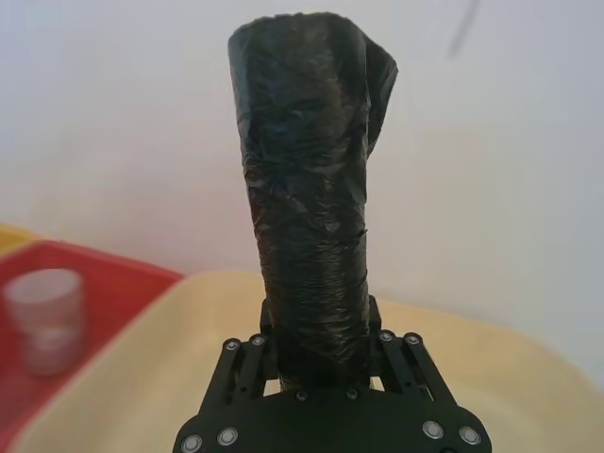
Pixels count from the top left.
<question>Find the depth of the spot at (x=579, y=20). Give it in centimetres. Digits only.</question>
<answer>25.3</answer>
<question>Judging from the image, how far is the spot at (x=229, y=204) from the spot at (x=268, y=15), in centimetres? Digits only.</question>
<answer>19.3</answer>
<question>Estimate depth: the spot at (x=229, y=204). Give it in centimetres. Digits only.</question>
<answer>41.9</answer>
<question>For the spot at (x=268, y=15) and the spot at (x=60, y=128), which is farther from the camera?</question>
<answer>spot at (x=60, y=128)</answer>
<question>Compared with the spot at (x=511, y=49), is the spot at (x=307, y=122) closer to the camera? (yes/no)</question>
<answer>yes</answer>
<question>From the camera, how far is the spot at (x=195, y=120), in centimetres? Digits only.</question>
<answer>39.4</answer>
